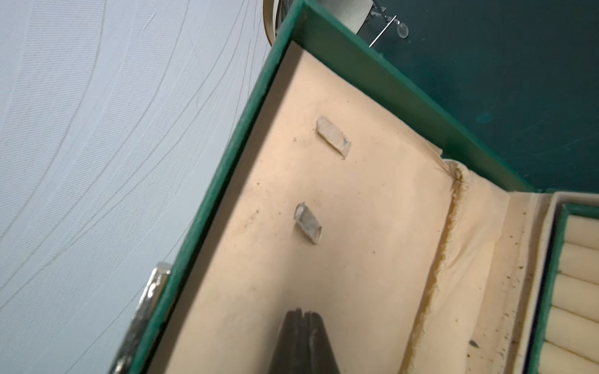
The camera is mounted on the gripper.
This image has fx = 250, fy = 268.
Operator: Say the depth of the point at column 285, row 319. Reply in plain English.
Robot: Roughly 8.8 centimetres from the viewpoint.
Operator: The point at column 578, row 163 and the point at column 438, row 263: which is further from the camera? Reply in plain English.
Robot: Farther: the point at column 578, row 163
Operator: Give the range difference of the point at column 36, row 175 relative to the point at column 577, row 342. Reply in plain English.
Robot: 18.9 centimetres behind.
